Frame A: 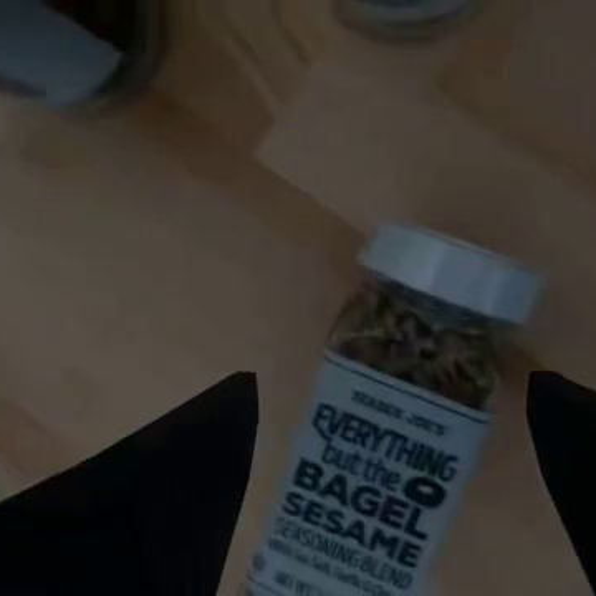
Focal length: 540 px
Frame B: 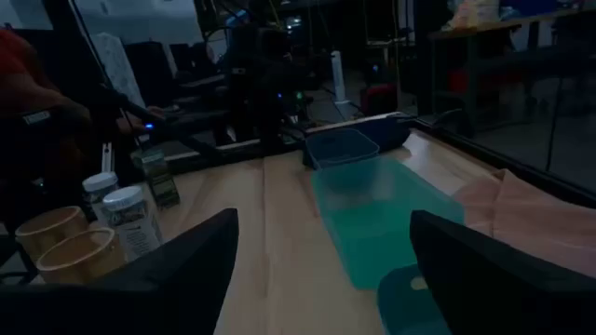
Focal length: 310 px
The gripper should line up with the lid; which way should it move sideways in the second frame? left
